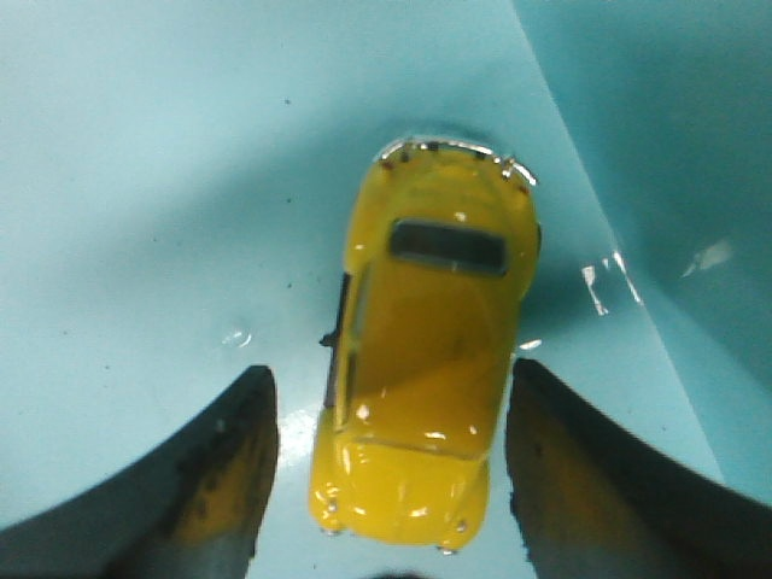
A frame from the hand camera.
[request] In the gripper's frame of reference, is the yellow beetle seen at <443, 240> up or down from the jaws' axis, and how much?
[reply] up 1.3 inches
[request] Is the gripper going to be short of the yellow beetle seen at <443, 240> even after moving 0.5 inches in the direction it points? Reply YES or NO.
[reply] YES
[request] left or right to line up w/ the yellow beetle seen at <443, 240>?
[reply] right
